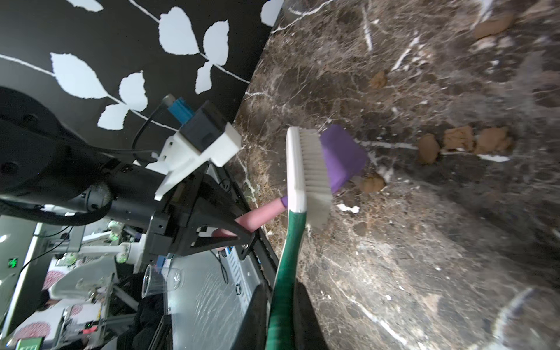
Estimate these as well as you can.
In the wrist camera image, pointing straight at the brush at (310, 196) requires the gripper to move up.
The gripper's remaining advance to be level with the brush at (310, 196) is 3.8 centimeters.
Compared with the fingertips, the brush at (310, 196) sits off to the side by 1.9 centimeters right.
